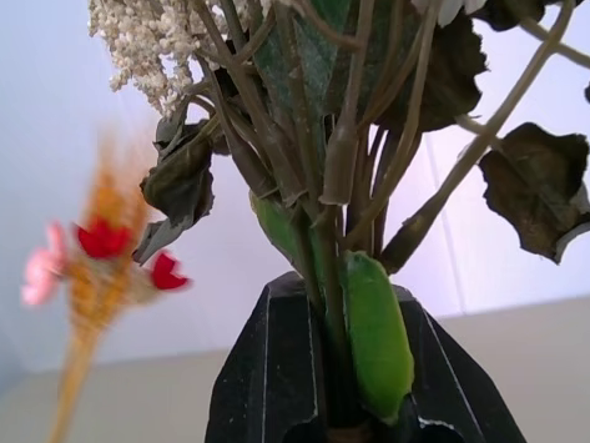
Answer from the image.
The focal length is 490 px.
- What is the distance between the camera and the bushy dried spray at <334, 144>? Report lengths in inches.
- roughly 3 inches
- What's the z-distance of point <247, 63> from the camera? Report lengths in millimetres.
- roughly 82 millimetres
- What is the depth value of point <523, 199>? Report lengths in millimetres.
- roughly 111 millimetres
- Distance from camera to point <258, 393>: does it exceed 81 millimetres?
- no
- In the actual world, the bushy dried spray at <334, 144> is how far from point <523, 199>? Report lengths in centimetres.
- roughly 6 centimetres
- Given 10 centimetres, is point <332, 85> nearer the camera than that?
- yes
